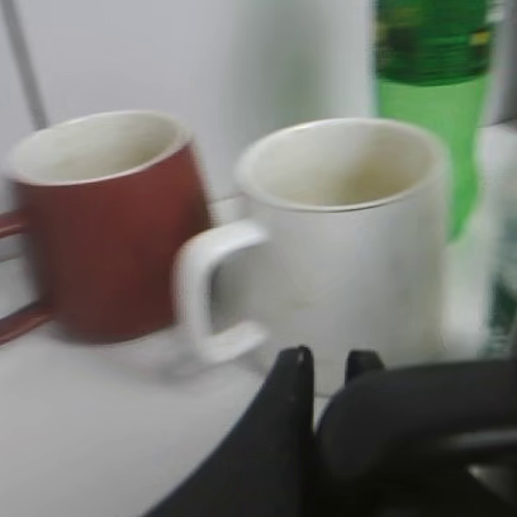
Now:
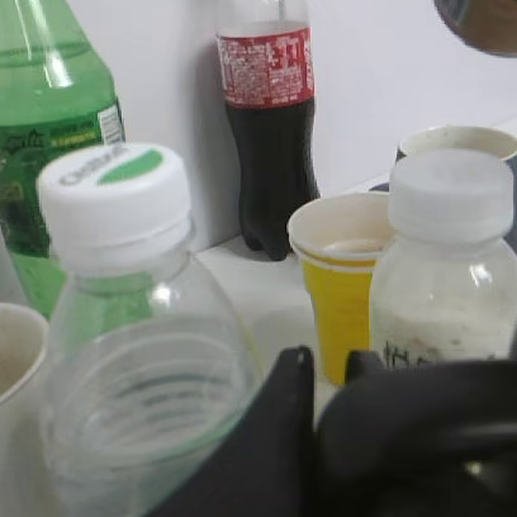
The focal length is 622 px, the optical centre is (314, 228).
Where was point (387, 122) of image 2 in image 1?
out of view
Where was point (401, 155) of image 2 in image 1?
out of view
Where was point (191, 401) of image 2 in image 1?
out of view
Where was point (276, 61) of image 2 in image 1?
out of view
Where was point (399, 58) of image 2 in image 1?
out of view
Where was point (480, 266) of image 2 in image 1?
out of view
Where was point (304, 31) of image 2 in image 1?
out of view
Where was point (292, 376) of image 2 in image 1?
on the gripper
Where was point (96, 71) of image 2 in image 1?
out of view
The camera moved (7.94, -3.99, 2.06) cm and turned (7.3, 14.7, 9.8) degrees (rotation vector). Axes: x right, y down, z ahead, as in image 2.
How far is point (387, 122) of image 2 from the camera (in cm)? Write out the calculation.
Same point in image 1: out of view, so can't triangulate
Depth by eye: about 56.4 cm
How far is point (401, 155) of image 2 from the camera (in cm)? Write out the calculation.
Same point in image 1: out of view, so can't triangulate
Depth by eye: about 39.5 cm
